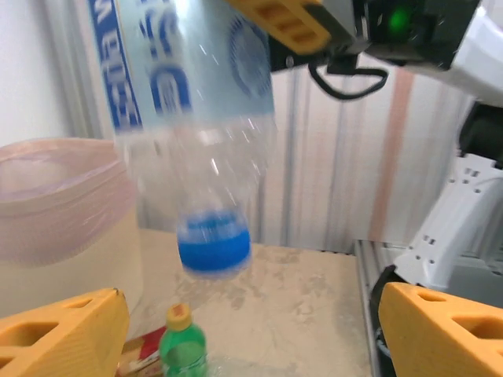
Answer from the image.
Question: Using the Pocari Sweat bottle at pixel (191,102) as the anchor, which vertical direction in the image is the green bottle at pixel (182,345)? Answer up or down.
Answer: down

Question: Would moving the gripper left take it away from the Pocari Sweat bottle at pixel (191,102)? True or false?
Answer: false

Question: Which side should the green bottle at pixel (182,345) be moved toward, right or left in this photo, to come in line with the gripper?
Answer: right

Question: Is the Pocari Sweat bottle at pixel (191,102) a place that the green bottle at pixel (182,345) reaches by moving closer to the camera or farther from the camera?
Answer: closer

